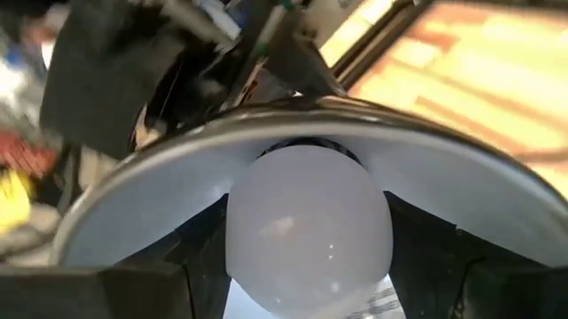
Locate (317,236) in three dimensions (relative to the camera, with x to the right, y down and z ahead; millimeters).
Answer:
(8, 19, 75)

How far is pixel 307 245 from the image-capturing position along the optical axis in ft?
0.24

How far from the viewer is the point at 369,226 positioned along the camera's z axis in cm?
7.7

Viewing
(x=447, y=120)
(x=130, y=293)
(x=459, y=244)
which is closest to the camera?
(x=130, y=293)

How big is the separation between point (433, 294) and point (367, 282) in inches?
0.62

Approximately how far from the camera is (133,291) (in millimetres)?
40

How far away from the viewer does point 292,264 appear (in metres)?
0.07

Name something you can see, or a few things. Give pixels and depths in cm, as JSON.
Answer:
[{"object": "white lightbulb", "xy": [309, 225], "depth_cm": 7.5}]

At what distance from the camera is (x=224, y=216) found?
0.284ft

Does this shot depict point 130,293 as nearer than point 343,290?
Yes

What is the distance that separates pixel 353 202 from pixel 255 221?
0.03 metres

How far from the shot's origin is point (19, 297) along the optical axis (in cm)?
3.8

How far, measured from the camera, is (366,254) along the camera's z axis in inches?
2.95

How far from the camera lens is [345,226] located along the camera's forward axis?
0.07 m

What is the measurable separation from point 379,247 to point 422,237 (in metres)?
0.01

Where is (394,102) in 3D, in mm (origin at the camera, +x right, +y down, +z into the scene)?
(188, -99, 494)

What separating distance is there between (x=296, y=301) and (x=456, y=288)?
0.122ft

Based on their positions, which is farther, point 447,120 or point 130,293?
point 447,120
